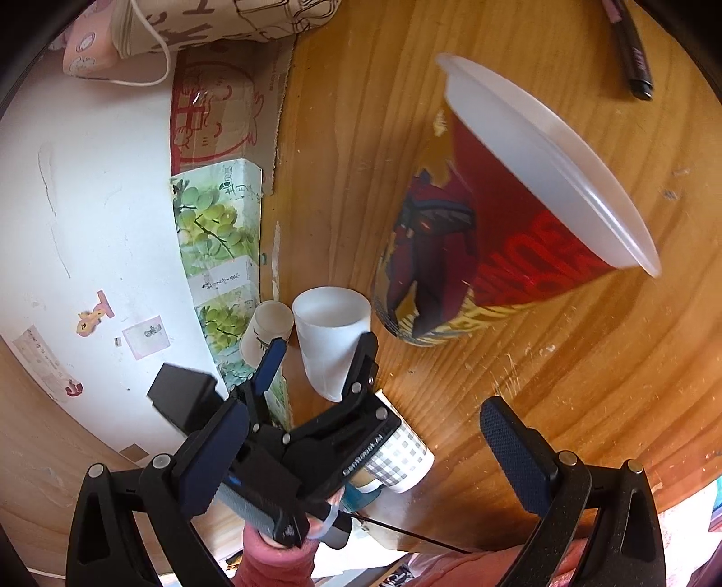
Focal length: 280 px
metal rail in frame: N
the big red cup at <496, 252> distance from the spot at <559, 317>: 87 mm
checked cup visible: Y
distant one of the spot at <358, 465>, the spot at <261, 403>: The spot at <261, 403>
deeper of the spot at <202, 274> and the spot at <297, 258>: The spot at <202, 274>
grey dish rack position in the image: No grey dish rack in this image
